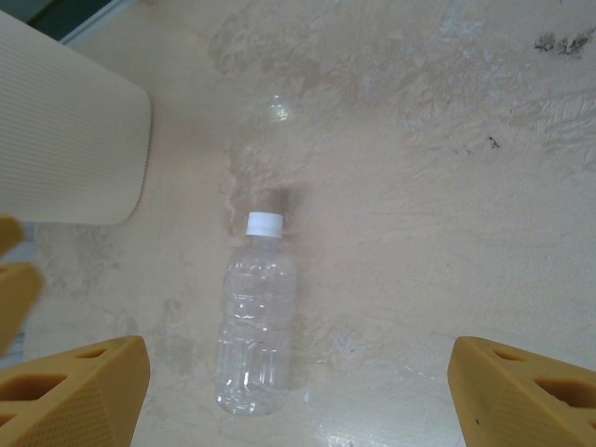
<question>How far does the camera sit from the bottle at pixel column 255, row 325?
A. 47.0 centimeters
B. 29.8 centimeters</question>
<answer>B. 29.8 centimeters</answer>
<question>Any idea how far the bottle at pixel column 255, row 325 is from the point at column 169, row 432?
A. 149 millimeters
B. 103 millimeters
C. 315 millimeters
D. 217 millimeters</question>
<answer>D. 217 millimeters</answer>
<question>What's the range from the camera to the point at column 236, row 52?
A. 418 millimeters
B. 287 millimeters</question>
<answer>A. 418 millimeters</answer>
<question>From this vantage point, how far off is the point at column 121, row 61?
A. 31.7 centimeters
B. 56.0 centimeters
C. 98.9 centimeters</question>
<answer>B. 56.0 centimeters</answer>
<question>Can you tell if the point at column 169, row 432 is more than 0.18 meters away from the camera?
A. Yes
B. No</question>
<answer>A. Yes</answer>
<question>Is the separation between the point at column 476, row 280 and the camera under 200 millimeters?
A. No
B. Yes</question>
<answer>A. No</answer>
